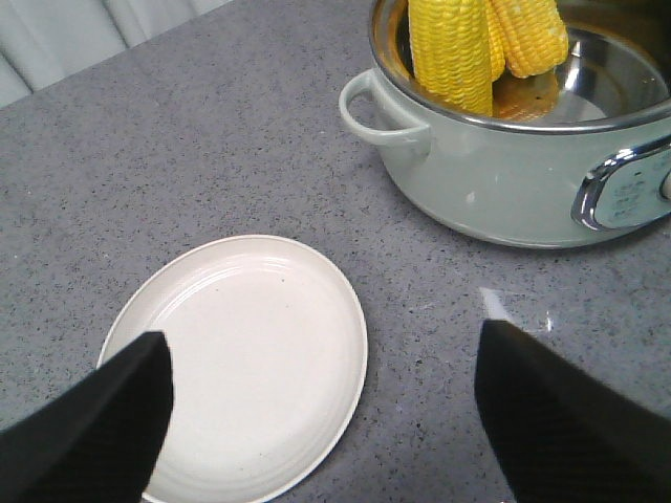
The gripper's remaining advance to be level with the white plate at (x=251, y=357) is 22 cm.
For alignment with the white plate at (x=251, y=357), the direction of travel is left.
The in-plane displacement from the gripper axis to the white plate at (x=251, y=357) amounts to 5 cm to the left and 15 cm down.
